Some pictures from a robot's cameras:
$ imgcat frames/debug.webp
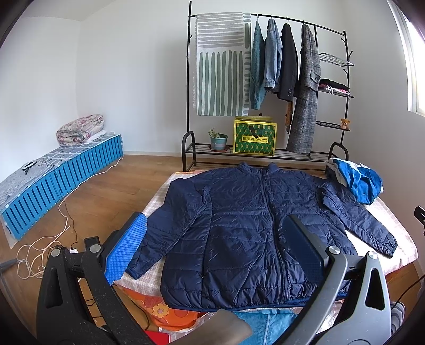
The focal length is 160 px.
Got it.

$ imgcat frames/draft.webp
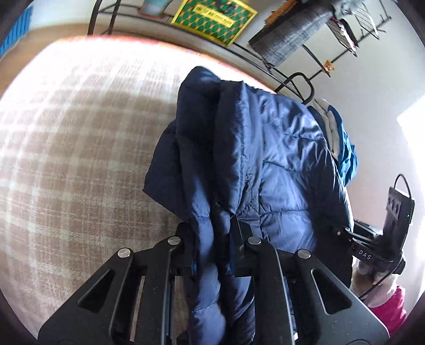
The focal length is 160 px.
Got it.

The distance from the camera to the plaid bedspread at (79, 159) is 0.4 ft.
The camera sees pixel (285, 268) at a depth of 0.2 ft.
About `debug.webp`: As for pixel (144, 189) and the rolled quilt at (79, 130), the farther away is the rolled quilt at (79, 130).
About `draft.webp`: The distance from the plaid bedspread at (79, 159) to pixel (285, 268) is 0.7 ft.
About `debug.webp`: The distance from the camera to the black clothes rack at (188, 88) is 4.3 ft.
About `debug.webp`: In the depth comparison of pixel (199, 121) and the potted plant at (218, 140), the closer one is the potted plant at (218, 140).
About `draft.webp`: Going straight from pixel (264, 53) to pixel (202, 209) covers 2.9 ft.
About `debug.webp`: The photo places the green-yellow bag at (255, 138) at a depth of 4.1 ft.
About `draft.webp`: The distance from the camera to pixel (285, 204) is 0.6 ft.
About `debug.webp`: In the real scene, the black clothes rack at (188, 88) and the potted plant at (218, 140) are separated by 1.7 ft, point to point.
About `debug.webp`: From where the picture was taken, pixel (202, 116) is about 5.5 ft away.
